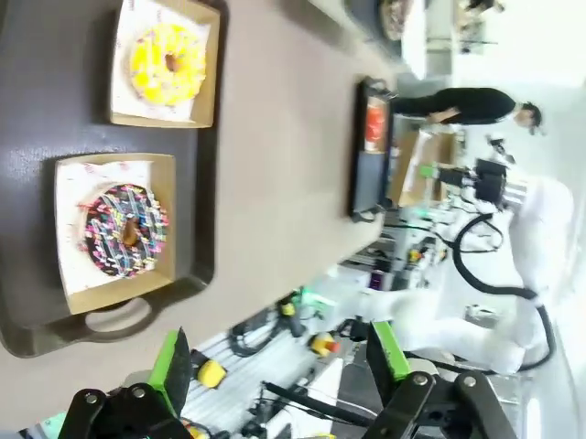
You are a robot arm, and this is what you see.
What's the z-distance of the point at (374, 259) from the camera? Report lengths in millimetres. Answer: It's roughly 2701mm from the lens.
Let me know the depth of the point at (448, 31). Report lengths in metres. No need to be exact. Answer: The depth is 3.38m.
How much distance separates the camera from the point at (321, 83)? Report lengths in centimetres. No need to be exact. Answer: The point at (321, 83) sits about 65cm away.
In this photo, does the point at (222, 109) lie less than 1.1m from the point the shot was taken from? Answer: yes
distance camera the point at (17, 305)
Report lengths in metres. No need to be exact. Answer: Roughly 0.24m.
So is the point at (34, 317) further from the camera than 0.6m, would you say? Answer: no
